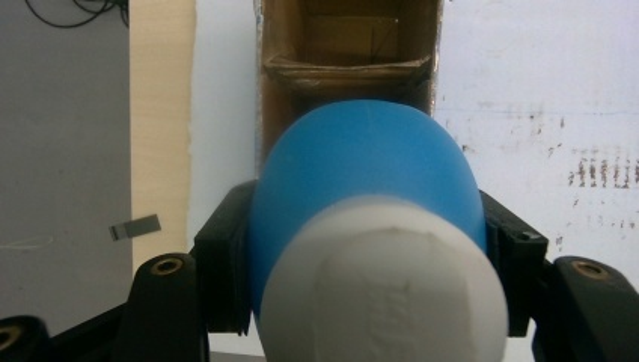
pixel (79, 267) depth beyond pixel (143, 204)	0.693 metres
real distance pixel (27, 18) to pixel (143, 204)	1.113 metres
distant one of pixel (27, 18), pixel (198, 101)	Pixel (27, 18)
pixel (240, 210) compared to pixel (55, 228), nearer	Pixel (240, 210)
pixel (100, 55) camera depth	1.034 metres
